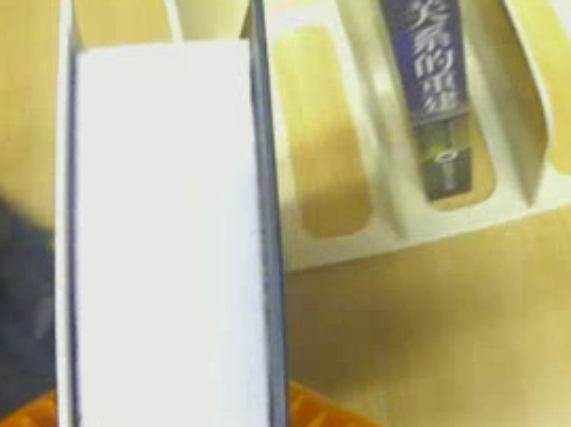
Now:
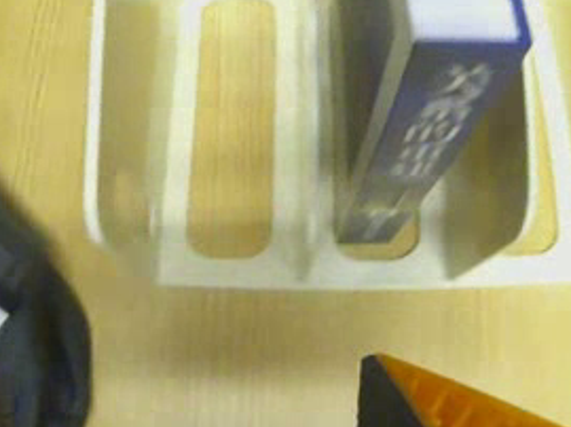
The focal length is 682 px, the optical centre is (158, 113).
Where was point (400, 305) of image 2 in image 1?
[498, 240]
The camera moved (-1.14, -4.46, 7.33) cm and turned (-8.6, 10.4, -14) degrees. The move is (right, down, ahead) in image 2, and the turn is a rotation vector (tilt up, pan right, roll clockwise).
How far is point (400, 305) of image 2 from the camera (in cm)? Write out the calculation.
Match in image 1: (498, 240)
Lens distortion: too large to triangulate
Depth by eye ≈ 32.3 cm
